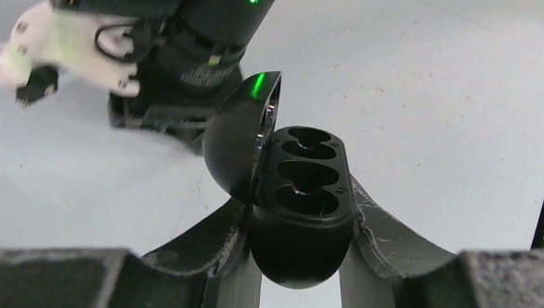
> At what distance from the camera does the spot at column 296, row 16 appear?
approx. 451 millimeters
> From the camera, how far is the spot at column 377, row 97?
approx. 411 millimeters
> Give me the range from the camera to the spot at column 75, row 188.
approx. 409 millimeters
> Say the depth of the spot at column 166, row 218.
approx. 391 millimeters
